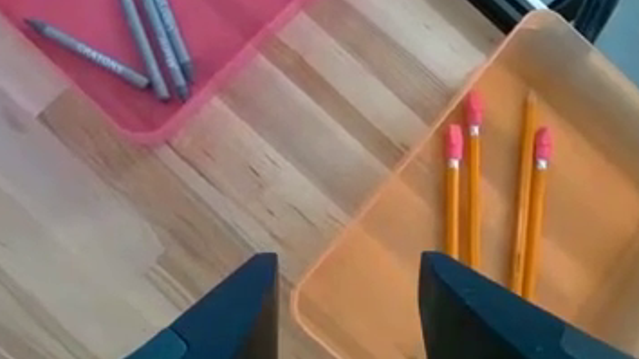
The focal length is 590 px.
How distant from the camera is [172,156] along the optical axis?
378mm

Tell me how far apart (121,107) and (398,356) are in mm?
243

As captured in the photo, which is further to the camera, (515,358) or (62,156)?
(62,156)

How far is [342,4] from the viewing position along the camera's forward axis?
420 millimetres

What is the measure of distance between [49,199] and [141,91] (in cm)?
9.0

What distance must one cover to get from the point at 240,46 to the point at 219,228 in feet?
0.411

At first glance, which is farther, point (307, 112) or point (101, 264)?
point (307, 112)

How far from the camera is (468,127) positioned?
0.421m

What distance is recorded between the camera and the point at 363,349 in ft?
1.254

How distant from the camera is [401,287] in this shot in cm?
39.4

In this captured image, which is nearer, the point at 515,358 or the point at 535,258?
the point at 515,358

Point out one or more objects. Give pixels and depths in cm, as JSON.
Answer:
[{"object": "orange bin", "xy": [562, 228], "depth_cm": 42.5}]

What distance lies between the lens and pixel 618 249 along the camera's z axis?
43.1 cm

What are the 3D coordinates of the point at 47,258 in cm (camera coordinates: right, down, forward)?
(-16.6, 4.9, 35.1)

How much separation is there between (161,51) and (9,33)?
0.097m

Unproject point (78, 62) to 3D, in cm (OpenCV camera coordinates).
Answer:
(-15.7, -7.6, 37.6)

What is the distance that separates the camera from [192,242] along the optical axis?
0.371 metres

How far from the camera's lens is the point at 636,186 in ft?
1.444
